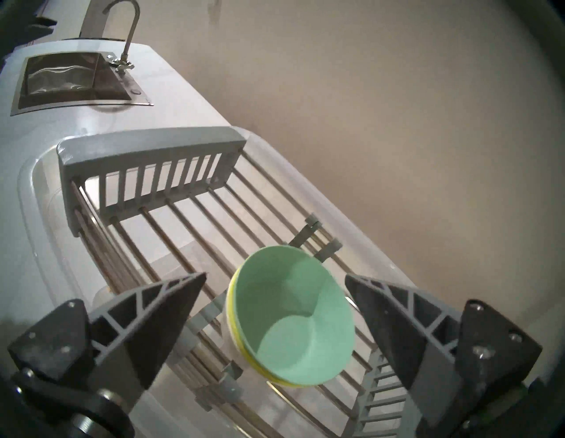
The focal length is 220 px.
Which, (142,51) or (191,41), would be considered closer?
(142,51)

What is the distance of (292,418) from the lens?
284 millimetres

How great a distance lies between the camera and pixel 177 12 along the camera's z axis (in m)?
1.13

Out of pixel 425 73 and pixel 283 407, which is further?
pixel 425 73

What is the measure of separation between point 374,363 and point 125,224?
0.45 metres

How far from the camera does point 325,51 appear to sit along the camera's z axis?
78.6 centimetres

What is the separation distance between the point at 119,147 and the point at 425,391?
24.1 centimetres

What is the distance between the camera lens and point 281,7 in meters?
0.81

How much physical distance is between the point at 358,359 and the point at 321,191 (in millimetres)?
802

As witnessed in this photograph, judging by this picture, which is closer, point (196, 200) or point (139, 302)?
point (139, 302)

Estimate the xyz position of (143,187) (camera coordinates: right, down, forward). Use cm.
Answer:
(-14.8, -3.2, 22.3)

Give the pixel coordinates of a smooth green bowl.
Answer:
(294, 315)

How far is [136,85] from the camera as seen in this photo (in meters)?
0.68

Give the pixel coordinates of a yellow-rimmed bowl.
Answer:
(233,330)

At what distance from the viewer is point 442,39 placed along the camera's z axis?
546mm

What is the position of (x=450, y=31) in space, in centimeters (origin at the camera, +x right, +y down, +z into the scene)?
(57.1, -61.5, 51.8)

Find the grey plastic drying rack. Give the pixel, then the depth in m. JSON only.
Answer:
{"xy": [152, 147], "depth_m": 0.185}

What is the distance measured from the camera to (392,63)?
672mm

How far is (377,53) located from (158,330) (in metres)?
0.97

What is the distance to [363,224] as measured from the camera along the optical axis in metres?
0.93
